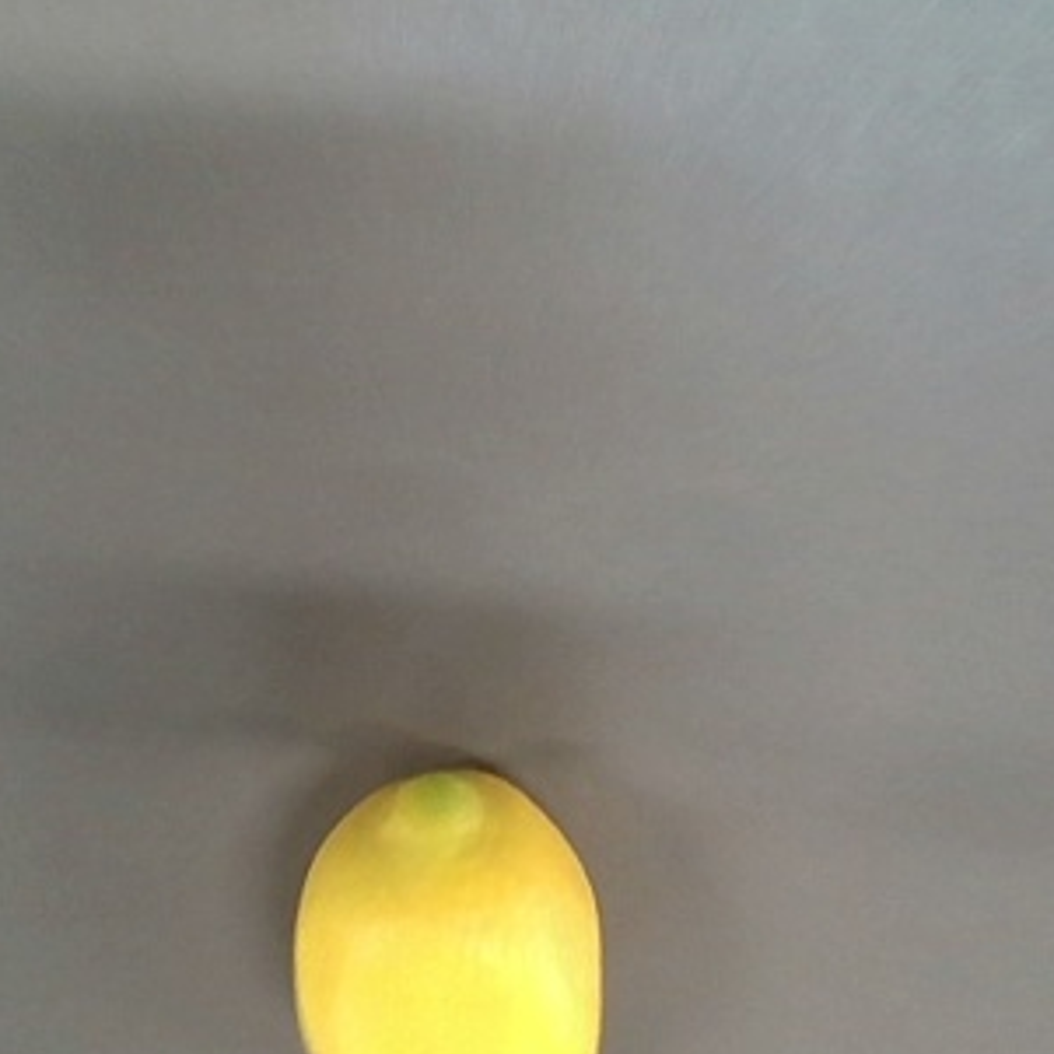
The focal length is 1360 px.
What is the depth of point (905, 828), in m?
0.303
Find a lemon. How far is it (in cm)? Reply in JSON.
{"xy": [449, 936], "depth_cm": 25.7}
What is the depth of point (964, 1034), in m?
0.321
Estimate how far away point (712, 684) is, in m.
0.293
